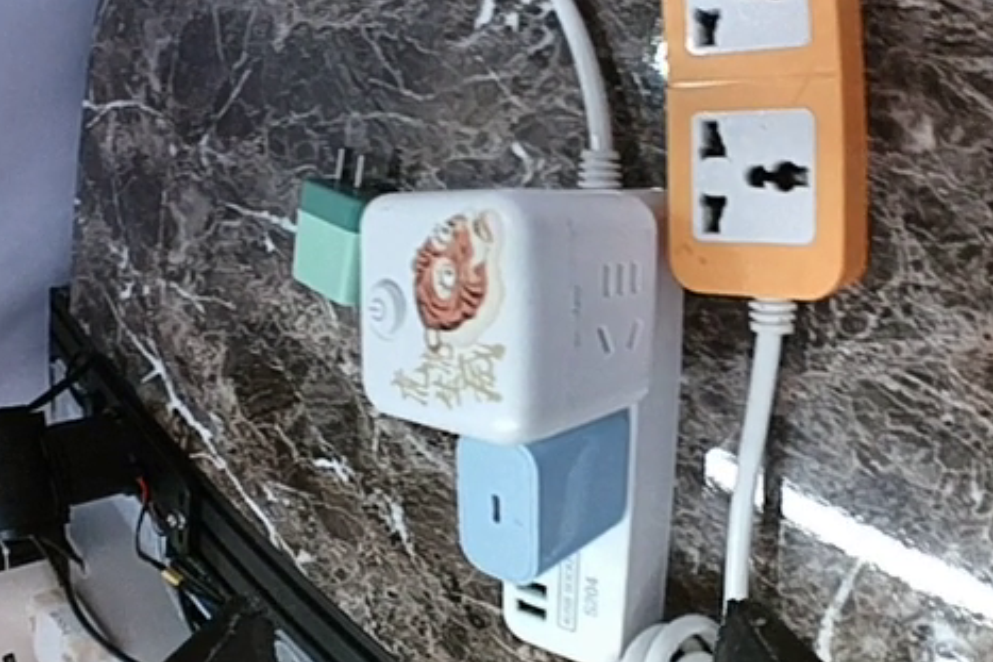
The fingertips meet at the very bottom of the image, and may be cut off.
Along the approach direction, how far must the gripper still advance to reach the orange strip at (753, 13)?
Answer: Roughly 4.8 inches ahead of the tips.
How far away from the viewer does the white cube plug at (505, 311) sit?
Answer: The depth is 6.0 inches.
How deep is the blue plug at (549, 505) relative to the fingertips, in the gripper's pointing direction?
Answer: Close to 2.8 inches.
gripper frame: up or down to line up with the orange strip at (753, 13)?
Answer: Go up.
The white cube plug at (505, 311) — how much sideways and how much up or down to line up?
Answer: Just 0.1 inches right and 0.5 inches up.
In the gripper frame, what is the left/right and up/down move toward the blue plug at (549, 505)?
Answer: It's 0.5 inches right and 1.7 inches down in the gripper's frame.
